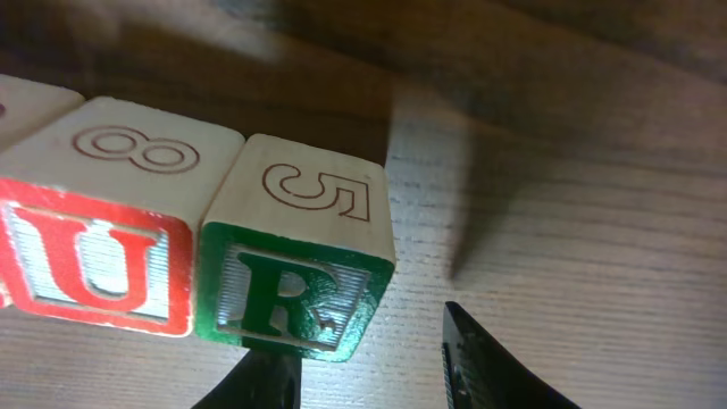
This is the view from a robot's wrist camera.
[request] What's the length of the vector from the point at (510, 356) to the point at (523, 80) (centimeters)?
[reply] 5.2 centimeters
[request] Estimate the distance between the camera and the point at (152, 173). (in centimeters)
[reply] 5.7 centimeters
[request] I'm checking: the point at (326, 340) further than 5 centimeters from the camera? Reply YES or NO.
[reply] YES
